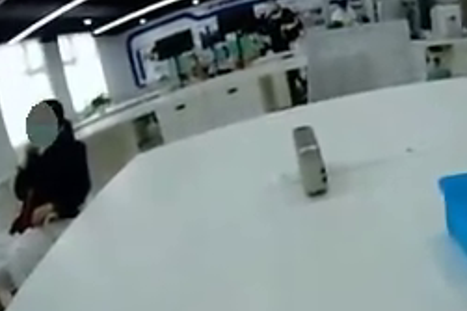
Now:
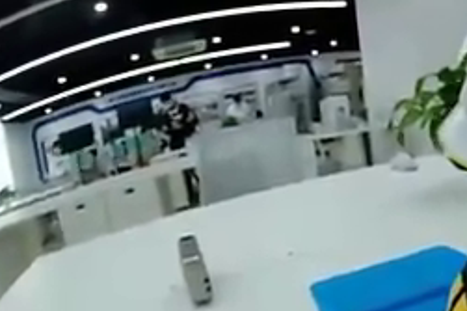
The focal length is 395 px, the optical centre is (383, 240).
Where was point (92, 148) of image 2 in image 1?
[191, 52]
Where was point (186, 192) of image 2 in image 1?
[290, 93]
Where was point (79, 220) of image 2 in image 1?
[178, 120]
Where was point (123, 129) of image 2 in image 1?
[224, 34]
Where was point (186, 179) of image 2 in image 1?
[290, 81]
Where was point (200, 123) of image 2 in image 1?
[303, 28]
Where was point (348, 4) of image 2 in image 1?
out of view
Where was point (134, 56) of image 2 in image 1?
out of view
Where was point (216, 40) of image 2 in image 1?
out of view
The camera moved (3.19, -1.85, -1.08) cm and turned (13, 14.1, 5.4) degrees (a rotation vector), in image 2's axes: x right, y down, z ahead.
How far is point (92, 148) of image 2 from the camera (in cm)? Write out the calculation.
Same point in image 1: (191, 52)
Lens distortion: too large to triangulate
Estimated depth ≈ 368.7 cm
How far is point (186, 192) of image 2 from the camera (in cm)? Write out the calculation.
Same point in image 1: (290, 93)
Lens distortion: too large to triangulate
Estimated depth ≈ 325.0 cm
